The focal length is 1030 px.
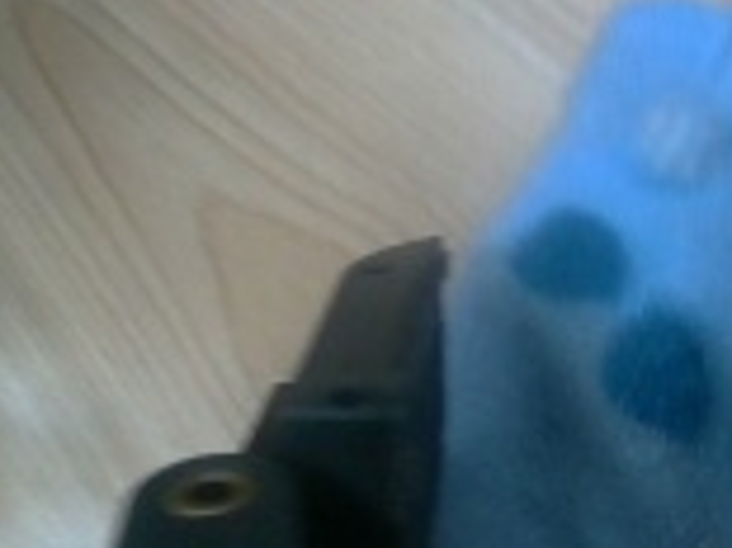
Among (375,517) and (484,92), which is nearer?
(375,517)

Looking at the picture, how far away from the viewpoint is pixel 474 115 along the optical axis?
6.15 inches

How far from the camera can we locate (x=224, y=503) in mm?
70

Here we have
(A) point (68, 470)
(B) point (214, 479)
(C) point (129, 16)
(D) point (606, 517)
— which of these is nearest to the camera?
(B) point (214, 479)

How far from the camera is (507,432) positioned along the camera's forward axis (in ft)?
0.330

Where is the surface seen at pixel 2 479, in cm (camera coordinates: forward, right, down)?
(14.9, -4.9, 2.8)

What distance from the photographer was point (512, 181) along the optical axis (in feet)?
0.491

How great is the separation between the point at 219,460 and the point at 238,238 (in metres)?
0.085

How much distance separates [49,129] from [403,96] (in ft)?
0.191

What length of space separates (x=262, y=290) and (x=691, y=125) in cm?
6.9

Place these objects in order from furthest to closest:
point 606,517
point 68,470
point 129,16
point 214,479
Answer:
point 129,16
point 68,470
point 606,517
point 214,479

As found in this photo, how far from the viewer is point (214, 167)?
0.163m

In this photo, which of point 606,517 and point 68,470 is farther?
point 68,470

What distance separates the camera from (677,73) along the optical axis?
4.73 inches

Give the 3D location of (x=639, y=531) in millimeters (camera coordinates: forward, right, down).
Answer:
(95, 26, 25)

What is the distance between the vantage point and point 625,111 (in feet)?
0.371

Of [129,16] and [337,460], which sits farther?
[129,16]

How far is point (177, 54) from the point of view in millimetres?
175

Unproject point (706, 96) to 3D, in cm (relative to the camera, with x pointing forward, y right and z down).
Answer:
(11.5, 3.9, -2.1)

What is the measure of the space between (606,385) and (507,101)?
0.229ft

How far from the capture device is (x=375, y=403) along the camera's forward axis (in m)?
0.074

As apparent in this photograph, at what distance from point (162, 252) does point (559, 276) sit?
76 millimetres

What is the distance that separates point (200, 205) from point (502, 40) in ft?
0.176
